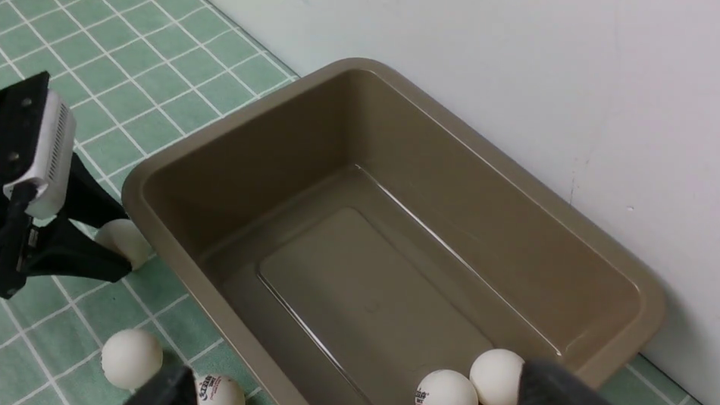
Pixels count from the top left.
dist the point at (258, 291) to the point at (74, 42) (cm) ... 35
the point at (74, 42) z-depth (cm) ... 69
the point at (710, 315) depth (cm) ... 43
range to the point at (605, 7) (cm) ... 37
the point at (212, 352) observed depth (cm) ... 48
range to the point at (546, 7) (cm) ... 40
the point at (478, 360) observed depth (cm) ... 45
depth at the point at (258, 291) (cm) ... 51
